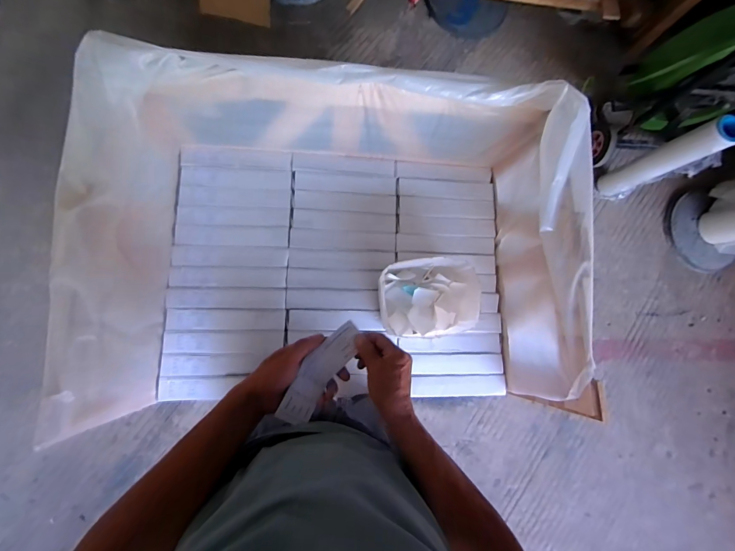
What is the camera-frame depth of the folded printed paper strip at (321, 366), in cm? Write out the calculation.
Edge pixels: (353, 323), (283, 421)
True span across the view ≈ 17.4 cm
Span in the image = √((353 − 283)² + (421 − 323)²) = 120 px
Focal length ≈ 340 px
Depth = focal length × true span / span in the image = 340 × 17.4 / 120 = 49.3 cm
